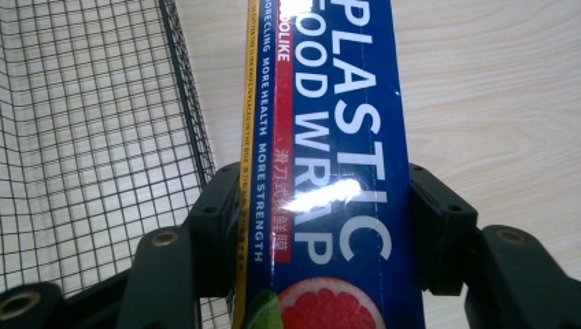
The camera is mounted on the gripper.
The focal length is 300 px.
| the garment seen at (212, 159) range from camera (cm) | Not in view |
| pixel of the box | (329, 137) |
